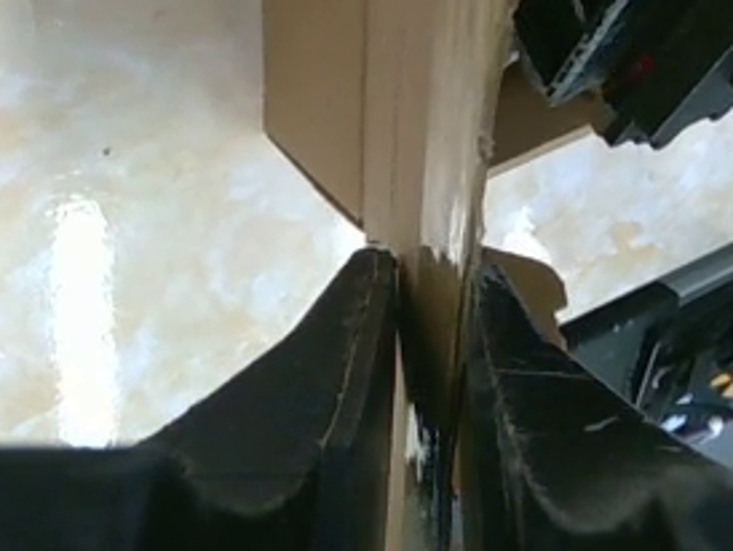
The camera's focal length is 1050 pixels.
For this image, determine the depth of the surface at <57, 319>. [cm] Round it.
30 centimeters.
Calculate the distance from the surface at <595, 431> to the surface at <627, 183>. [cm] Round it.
38 centimeters.
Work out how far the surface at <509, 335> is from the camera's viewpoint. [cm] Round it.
11 centimeters.
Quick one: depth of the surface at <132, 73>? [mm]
265 millimeters.
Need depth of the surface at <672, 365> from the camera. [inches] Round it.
22 inches.
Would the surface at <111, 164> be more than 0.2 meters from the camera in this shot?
Yes.
